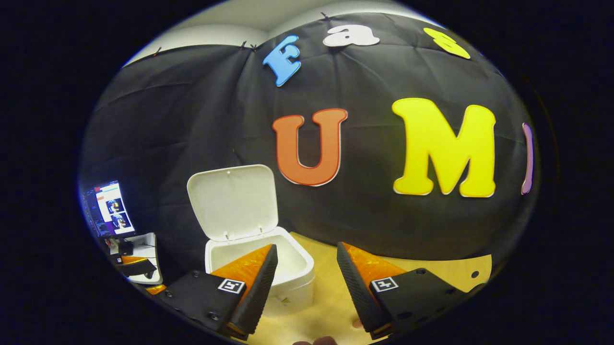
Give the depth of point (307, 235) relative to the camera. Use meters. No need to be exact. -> 0.67m
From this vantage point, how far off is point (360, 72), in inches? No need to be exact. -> 15in
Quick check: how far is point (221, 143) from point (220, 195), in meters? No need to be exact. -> 0.53m
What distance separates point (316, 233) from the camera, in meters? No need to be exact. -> 0.63m
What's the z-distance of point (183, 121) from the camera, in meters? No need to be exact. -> 0.64m
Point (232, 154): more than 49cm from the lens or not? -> Yes
